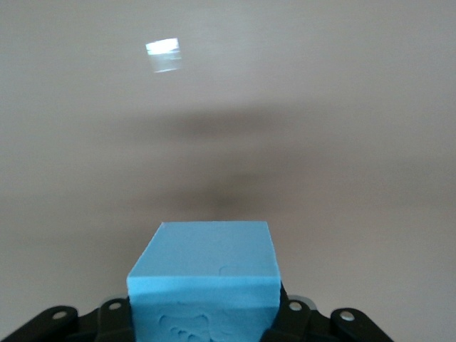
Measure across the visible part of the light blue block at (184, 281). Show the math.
Physical size ≈ 6.0 cm
Edges: (127, 281), (280, 281)
Apparent size = 280 - 127 = 153 px
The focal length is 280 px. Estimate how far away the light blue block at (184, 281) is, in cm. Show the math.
Distance = focal length · physical size / apparent size = 280 · 6.0 / 153 = 11.0 cm
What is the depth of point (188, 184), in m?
0.333
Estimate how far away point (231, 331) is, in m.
0.109
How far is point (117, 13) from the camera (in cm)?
27.0
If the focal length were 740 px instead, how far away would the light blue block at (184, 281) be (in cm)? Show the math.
Distance = focal length · physical size / apparent size = 740 · 6.0 / 153 = 29.0 cm
